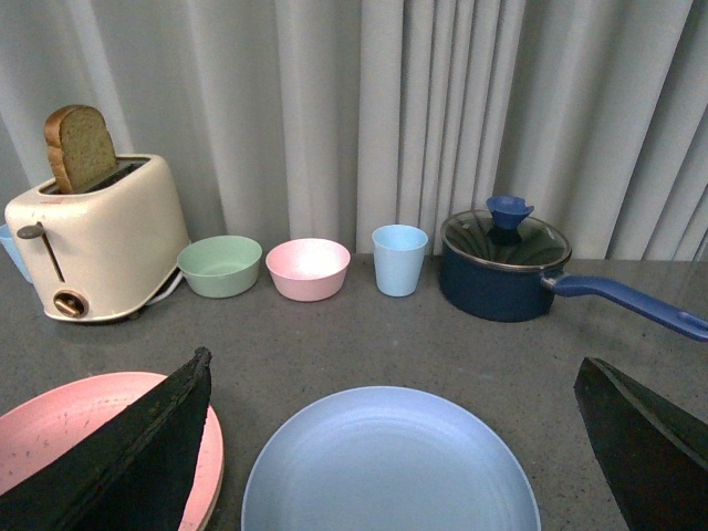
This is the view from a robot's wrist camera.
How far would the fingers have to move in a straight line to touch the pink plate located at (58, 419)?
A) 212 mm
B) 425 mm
B
